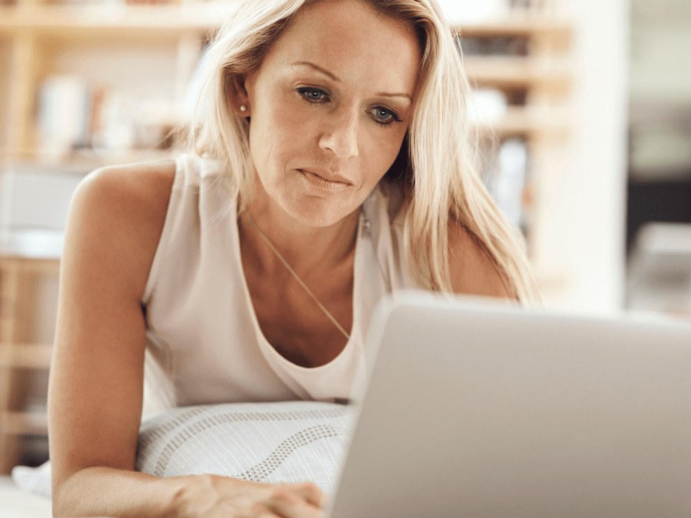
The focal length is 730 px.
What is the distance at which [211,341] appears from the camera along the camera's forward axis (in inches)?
38.7

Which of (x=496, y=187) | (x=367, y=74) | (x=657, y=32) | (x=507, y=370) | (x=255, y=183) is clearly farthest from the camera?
(x=657, y=32)

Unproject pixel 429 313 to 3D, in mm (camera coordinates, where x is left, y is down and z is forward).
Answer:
(-47, 30, 407)

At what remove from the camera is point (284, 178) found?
2.91 feet

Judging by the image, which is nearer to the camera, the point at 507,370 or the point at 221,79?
the point at 507,370

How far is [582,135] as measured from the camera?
120 inches

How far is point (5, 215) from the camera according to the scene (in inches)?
111

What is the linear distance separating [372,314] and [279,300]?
0.46 feet

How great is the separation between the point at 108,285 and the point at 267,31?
14.3 inches

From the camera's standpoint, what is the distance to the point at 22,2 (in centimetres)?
312

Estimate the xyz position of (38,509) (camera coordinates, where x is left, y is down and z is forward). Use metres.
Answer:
(0.89, 0.73, 2.12)

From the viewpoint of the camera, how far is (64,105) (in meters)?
3.01

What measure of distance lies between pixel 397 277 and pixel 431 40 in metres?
0.33

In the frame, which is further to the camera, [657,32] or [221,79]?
[657,32]

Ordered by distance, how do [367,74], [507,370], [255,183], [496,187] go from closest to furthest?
[507,370] → [367,74] → [255,183] → [496,187]

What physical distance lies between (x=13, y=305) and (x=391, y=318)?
2.90 meters

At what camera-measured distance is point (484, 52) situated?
297 centimetres

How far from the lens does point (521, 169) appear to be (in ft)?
9.36

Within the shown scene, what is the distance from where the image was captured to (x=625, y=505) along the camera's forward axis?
49 centimetres

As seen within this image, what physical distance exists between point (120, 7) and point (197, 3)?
34cm

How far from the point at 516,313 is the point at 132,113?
2.87 meters

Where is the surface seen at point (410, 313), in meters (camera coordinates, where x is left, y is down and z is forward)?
(-0.04, 0.03, 0.40)

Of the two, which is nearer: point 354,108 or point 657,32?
point 354,108
